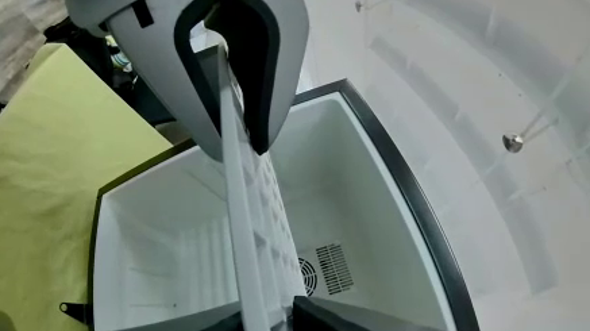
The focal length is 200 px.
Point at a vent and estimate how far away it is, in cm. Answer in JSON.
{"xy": [332, 261], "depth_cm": 36.5}
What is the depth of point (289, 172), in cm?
37.3
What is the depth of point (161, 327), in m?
0.061
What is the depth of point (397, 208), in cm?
17.7
